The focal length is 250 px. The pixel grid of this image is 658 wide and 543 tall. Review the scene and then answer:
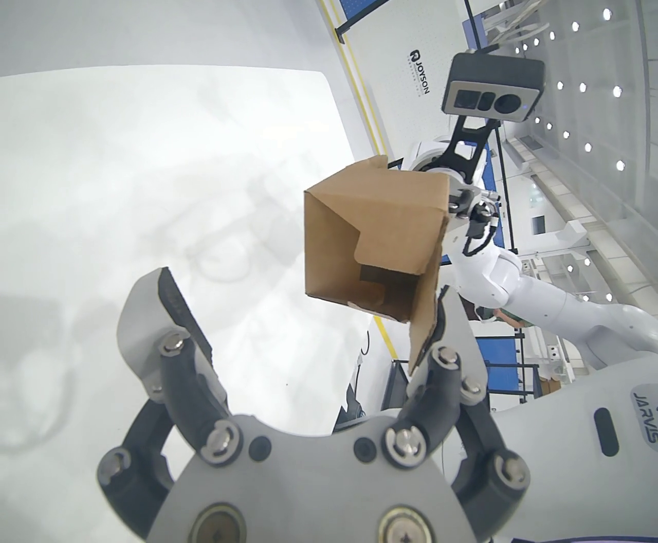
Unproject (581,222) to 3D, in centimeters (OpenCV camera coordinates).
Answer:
(491.0, -97.5, 417.8)

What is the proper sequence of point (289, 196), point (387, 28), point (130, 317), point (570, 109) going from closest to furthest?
point (130, 317), point (289, 196), point (387, 28), point (570, 109)

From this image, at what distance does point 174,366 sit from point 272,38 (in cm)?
209.6

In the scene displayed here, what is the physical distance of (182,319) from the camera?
9.3cm

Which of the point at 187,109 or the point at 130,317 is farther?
the point at 187,109

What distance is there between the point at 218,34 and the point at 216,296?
1.517 meters

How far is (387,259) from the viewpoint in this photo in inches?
5.17

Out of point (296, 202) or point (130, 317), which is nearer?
point (130, 317)

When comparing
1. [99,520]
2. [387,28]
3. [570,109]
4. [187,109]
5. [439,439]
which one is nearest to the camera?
[439,439]

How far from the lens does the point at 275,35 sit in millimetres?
1510

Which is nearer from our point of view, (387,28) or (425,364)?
(425,364)

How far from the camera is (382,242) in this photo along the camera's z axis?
5.14 inches

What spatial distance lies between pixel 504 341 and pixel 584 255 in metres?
2.749

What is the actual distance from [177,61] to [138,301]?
132.7 cm

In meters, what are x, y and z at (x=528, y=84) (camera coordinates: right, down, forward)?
(0.149, -0.134, 0.156)

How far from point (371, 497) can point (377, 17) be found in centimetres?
335.3

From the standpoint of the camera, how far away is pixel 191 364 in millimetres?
75

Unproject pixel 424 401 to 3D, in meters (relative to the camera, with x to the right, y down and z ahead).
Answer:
(0.032, 0.037, 0.070)

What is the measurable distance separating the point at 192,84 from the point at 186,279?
0.788 feet

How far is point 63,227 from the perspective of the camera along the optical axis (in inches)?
6.87

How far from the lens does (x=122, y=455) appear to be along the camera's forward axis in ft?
0.207

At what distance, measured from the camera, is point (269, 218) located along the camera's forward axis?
14.82 inches

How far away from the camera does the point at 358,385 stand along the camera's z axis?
1.755m
